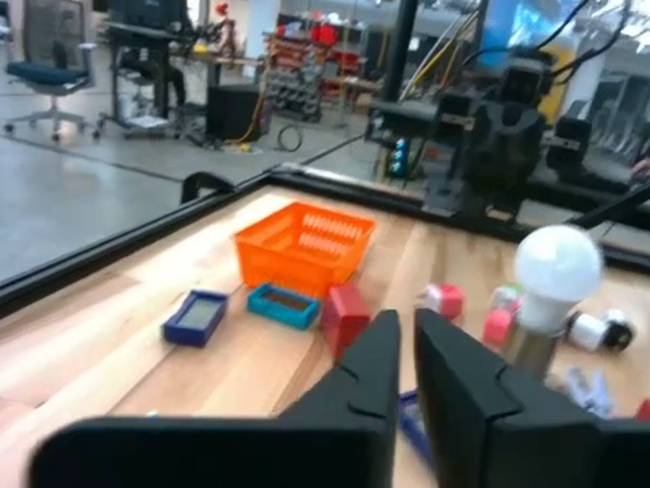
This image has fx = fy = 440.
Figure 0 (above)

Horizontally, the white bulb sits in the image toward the right.
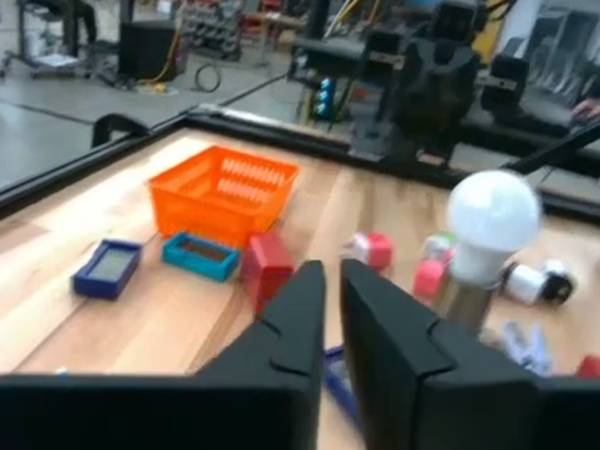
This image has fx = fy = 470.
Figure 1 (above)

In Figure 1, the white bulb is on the right.
